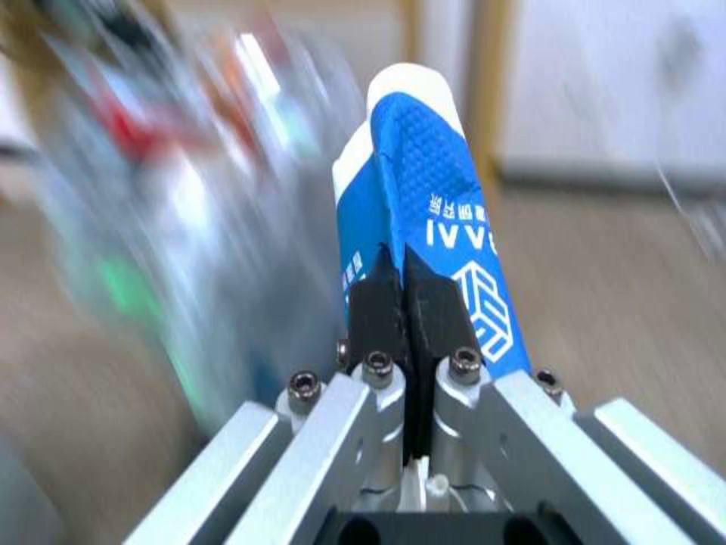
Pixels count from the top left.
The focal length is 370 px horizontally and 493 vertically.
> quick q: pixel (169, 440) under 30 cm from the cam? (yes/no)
No.
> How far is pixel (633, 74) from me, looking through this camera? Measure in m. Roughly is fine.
0.93 m, roughly.
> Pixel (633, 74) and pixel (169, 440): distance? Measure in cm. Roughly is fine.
Approximately 120 cm.
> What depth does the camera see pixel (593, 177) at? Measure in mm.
Close to 1050 mm.
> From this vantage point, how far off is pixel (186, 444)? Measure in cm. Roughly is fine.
About 53 cm from the camera.
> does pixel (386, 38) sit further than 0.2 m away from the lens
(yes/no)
Yes.
